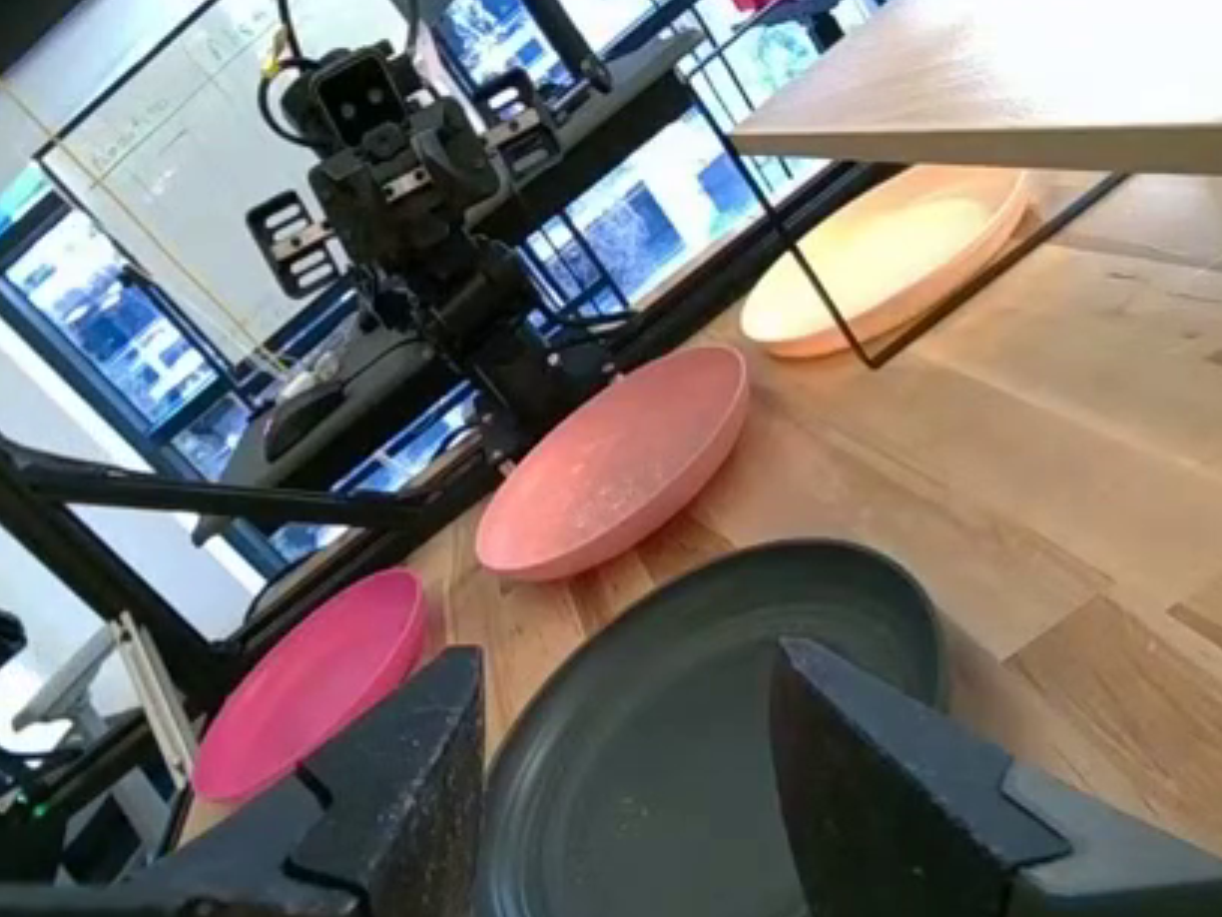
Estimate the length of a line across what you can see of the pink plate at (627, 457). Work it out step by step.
Real size ~ 19.2 cm
Edge pixels: (485, 568), (744, 374)
Size in the image = sqrt((744 - 485)**2 + (568 - 374)**2) = 324 px
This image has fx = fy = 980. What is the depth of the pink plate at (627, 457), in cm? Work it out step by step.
Distance = focal length * real size / size in the image = 980 * 19.2 / 324 = 58.1 cm
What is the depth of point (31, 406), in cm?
310.6
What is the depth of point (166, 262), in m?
3.112
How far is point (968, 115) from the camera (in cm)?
27.1
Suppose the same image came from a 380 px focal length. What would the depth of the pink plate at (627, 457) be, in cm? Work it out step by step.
Distance = focal length * real size / size in the image = 380 * 19.2 / 324 = 22.5 cm
